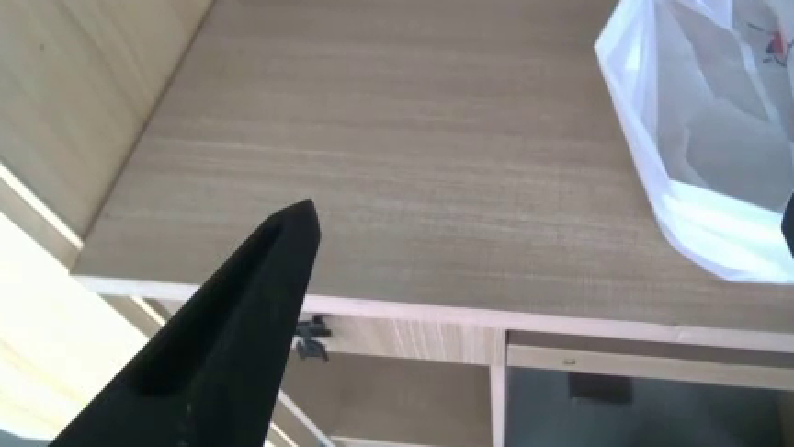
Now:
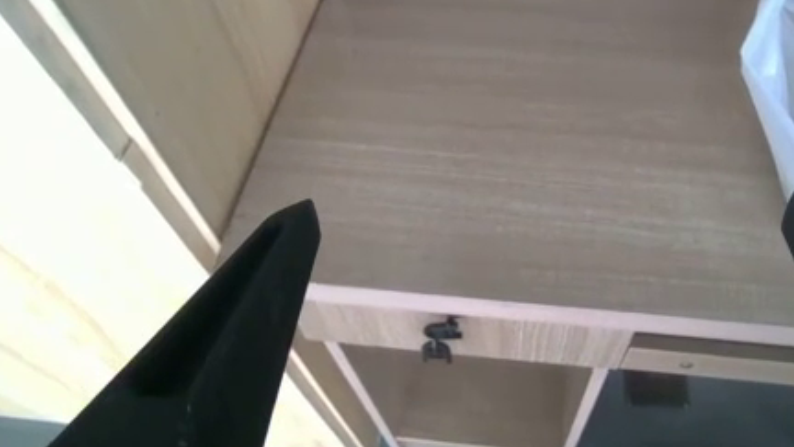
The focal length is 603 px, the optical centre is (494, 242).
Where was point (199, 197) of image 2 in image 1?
[53, 198]
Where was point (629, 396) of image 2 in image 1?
[571, 395]
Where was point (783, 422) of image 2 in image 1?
[726, 418]
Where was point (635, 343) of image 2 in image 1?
[510, 340]
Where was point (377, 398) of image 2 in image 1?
[300, 397]
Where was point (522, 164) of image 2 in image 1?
[393, 161]
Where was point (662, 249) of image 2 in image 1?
[523, 244]
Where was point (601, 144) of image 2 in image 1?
[476, 140]
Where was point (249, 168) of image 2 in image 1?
[120, 168]
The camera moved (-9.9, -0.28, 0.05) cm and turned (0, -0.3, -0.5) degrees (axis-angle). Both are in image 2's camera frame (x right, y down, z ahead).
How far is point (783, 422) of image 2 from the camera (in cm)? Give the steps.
In image 1: (726, 418)
Lens distortion: small
Corrected for the turn = (726, 418) rotated by (0, 0.3, 0.5) degrees = (728, 420)
Parallax in x = 728 - 783 = -55 px
Pixels from centre = 728 - 494 = 234 px
Depth = (focal length · move right - pixels from centre · move ahead) / parallax = (603 · (-9.9) - 234 · 0.05) / (-55) = (-5969.7 - 11.7) / (-55) = -5981.4 / (-55) = 108.8 cm
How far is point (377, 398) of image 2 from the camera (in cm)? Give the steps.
In image 1: (300, 397)
Lens distortion: small
Corrected for the turn = (300, 397) rotated by (0, 0.3, 0.5) degrees = (302, 395)
Parallax in x = 302 - 377 = -75 px
Pixels from centre = 302 - 494 = -192 px
Depth = (focal length · move right - pixels from centre · move ahead) / parallax = (603 · (-9.9) - (-192) · 0.05) / (-75) = (-5969.7 - (-9.6)) / (-75) = -5960.1 / (-75) = 79.5 cm
